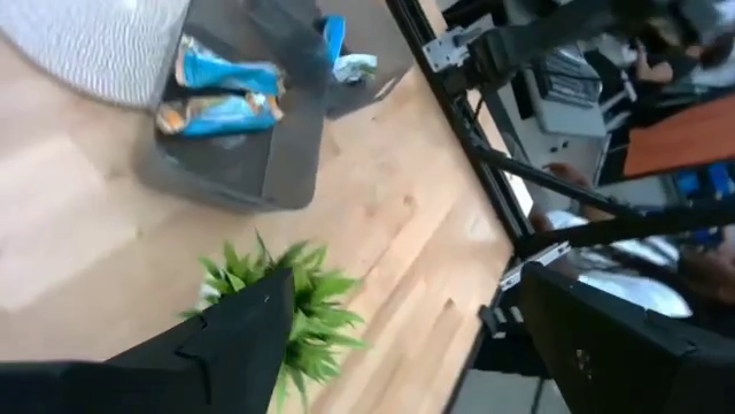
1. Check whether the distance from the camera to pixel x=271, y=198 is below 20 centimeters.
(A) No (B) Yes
A
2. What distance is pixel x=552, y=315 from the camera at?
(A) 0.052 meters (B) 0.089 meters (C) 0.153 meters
B
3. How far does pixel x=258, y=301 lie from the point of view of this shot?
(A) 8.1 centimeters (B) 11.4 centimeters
A
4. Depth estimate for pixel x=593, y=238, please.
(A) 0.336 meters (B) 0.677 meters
B
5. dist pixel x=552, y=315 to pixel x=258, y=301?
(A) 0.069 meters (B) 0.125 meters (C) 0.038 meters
A
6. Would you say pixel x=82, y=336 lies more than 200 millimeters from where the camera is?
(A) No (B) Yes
B
